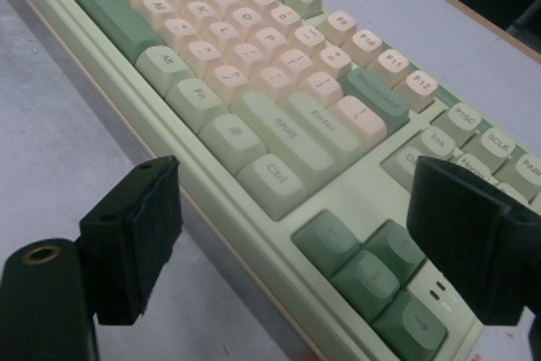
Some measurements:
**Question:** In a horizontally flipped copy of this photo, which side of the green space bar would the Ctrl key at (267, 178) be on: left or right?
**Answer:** left

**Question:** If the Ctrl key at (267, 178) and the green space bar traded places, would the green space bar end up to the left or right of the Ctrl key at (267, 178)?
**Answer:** right

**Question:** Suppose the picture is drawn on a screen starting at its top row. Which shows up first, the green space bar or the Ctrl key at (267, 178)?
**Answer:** the green space bar

